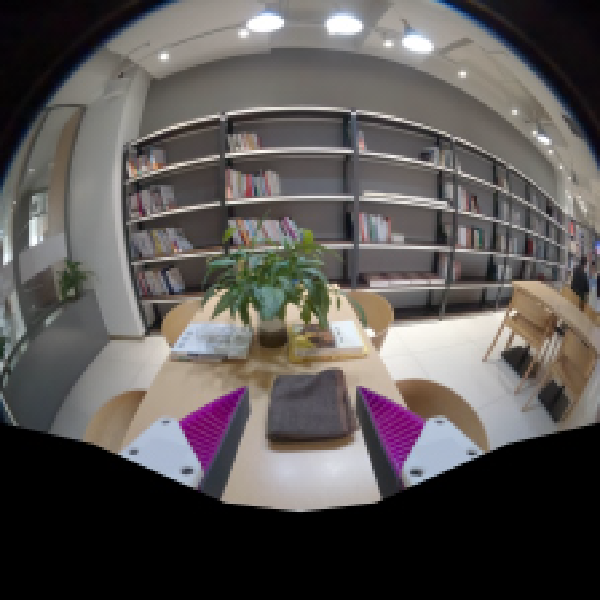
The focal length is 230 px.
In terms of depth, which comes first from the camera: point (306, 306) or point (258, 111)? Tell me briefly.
Looking at point (306, 306) and point (258, 111), the camera sits closer to point (306, 306).
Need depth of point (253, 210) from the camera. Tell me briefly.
The camera sees point (253, 210) at a depth of 2.03 meters.
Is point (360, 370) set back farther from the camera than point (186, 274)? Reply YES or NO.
NO
